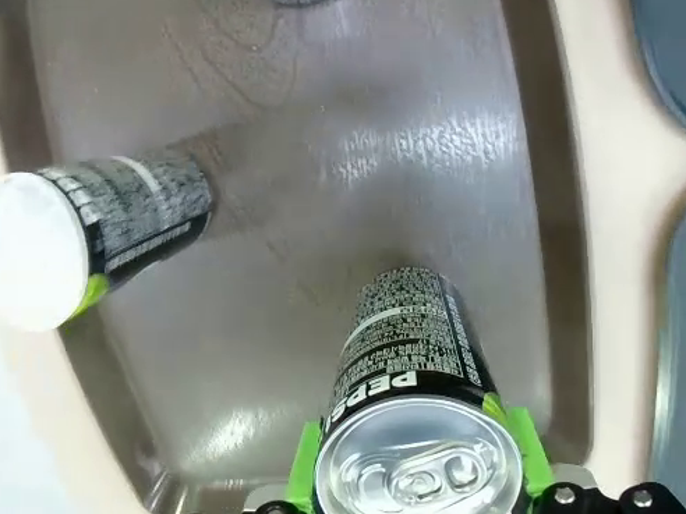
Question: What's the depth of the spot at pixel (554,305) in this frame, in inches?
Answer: 9.8

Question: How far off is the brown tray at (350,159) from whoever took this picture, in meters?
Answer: 0.239

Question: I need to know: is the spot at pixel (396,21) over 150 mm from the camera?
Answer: yes

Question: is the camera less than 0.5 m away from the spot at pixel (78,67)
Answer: yes

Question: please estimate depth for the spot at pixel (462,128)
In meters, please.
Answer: 0.229

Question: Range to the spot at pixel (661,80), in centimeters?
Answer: 20.9

